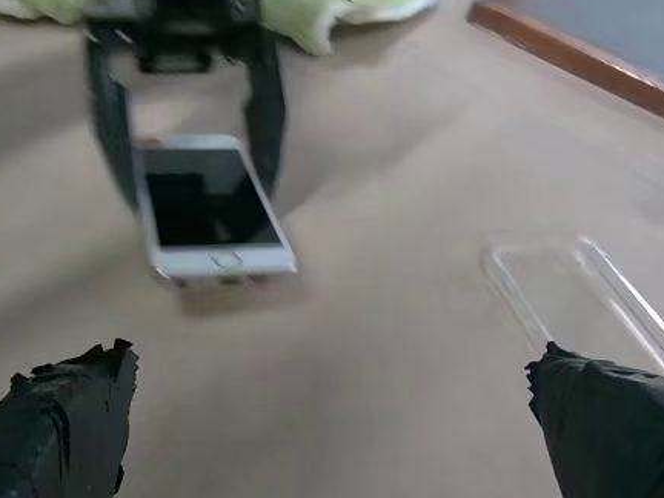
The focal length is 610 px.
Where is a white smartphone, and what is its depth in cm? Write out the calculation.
Location: (209, 222)
Endpoints: (140, 209), (267, 205)
Size in the image = √((267 − 140)² + (209 − 205)²) = 127 px
True size ≈ 5.2 cm
Depth = focal length × true size / size in the image = 610 × 5.2 / 127 = 25.0 cm
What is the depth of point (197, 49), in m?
0.254
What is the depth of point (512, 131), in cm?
35.5
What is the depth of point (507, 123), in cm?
36.0
